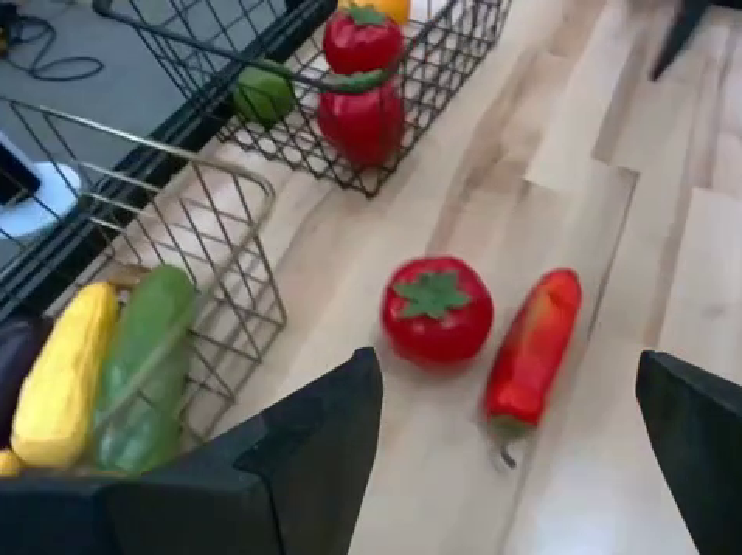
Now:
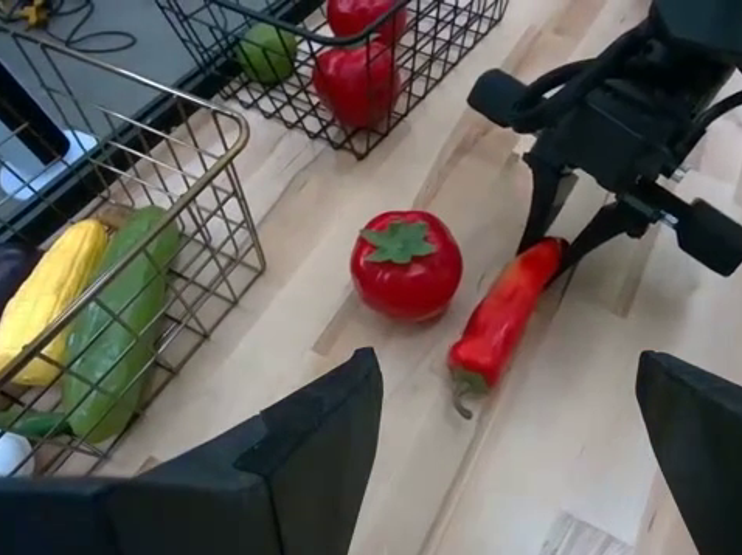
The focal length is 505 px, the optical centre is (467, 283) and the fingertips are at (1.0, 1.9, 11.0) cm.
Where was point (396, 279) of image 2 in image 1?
[431, 331]
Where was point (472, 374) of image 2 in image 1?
[511, 419]
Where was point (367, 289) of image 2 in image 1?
[399, 340]
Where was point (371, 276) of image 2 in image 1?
[405, 329]
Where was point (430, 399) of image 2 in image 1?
[472, 449]
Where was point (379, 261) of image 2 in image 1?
[414, 315]
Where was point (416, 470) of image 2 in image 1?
[466, 524]
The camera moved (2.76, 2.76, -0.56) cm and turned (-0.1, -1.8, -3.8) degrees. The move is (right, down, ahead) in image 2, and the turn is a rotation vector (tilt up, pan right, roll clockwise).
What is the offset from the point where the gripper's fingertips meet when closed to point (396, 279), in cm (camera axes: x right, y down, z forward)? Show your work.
In image 1: (431, 331)
Lens distortion: small
With the camera's turn undone = (431, 331) rotated by (0.1, 1.8, 3.8) degrees = (444, 328)
Shift in y = 328 − 279 = 49 px
Pixels from centre = 328 − 283 = 45 px
Depth = (focal length × move down − pixels from centre × move ahead) / shift = (505 × 2.76 − 45 × (-0.56)) / 49 = (1393.8 − (-25.2)) / 49 = 1419 / 49 = 29.0 cm
Right of the camera = (x − centre x) × depth / focal length = (396 − 467) × 29.0 / 505 = -4.1 cm
Down from the camera = (y − centre y) × depth / focal length = (279 − 283) × 29.0 / 505 = -0.2 cm
Offset = (right, down, depth) − fingertips = (-4.1, -0.2, 29.0) − (1.0, 1.9, 11.0) = (-5.1, -2.1, 18.0) cm
Is that point where the fingertips would close? no
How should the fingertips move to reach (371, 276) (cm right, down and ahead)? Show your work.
In image 1: (405, 329)
Lens distortion: small
With the camera's turn undone = (405, 329) rotated by (0.1, 1.8, 3.8) degrees = (418, 324)
Shift in y = 324 − 276 = 48 px
Pixels from centre = 324 − 283 = 41 px
Depth = (focal length × move down − pixels from centre × move ahead) / shift = (505 × 2.76 − 41 × (-0.56)) / 48 = (1393.8 − (-22.96)) / 48 = 1416.76 / 48 = 29.5 cm
Right of the camera = (x − centre x) × depth / focal length = (371 − 467) × 29.5 / 505 = -5.6 cm
Down from the camera = (y − centre y) × depth / focal length = (276 − 283) × 29.5 / 505 = -0.4 cm
Offset = (right, down, depth) − fingertips = (-5.6, -0.4, 29.5) − (1.0, 1.9, 11.0) = (-6.6, -2.3, 18.5) cm
Is that point where the fingertips would close? no
